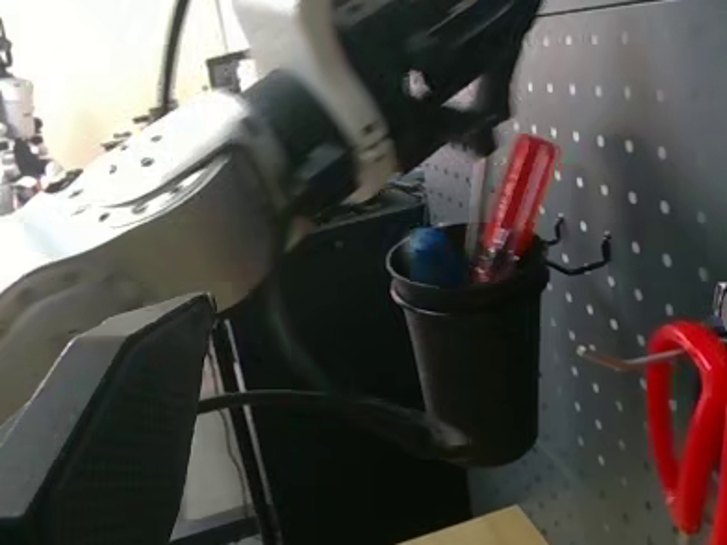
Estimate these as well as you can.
How far away from the viewer does the spot at (423,343) sit?
0.364 m

Where along the depth axis is the spot at (25,251), counting from the camera?
0.211 m

Determine the distance from the spot at (25,251) to the spot at (238,139).
0.069 m

What's the camera's distance to the spot at (421,38)?
0.262 m

I want the depth gap: how far behind the spot at (319,12) is the spot at (497,521)?
0.349 m

Check which of the spot at (238,139) and the spot at (694,317) is farther from the camera.
The spot at (694,317)

Please give distance of the spot at (319,12) from the spot at (497,521).
0.466 m

dist the spot at (694,317) to the spot at (423,343)?
0.127 m

